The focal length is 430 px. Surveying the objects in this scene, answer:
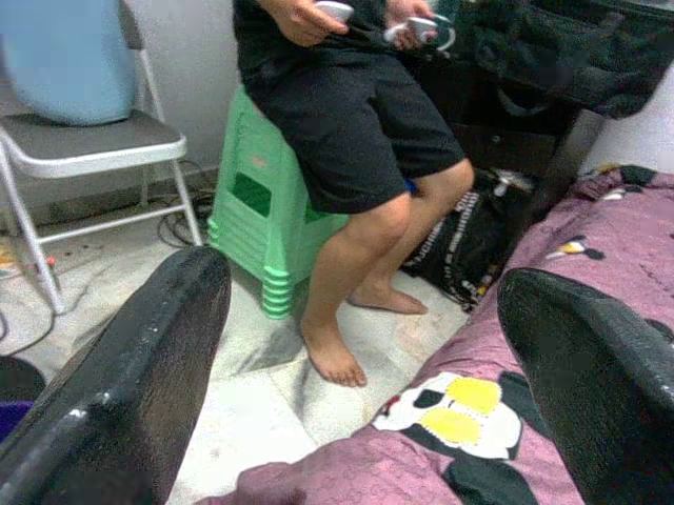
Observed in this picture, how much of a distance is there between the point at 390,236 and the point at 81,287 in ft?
2.79

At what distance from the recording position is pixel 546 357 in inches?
3.36

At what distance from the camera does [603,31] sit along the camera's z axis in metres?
0.93

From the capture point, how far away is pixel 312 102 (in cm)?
81.9

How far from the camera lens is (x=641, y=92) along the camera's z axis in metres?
0.99

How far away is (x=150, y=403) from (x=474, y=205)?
129.4 centimetres

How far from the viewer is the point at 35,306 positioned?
3.497ft

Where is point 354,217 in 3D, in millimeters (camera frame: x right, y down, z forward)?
(27, -62, 844)

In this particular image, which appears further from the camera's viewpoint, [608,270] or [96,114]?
[96,114]

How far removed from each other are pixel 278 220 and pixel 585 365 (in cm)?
98.4

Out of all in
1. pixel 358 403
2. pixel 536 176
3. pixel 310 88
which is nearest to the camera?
pixel 310 88

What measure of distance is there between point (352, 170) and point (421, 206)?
1.013ft

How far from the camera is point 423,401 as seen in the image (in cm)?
54.7

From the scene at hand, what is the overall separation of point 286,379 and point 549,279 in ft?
3.25

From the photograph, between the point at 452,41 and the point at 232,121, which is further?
the point at 452,41

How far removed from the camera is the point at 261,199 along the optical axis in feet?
3.57

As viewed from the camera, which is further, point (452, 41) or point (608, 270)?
point (452, 41)

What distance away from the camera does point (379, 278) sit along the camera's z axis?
46.70 inches

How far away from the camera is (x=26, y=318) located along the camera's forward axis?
1033 millimetres

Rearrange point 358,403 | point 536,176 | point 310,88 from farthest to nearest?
1. point 536,176
2. point 358,403
3. point 310,88

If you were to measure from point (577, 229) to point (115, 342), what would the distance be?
114.7 cm

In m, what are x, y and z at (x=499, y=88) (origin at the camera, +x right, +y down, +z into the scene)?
(0.406, -0.408, 1.096)

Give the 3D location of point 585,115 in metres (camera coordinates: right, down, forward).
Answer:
(0.618, -0.337, 1.085)
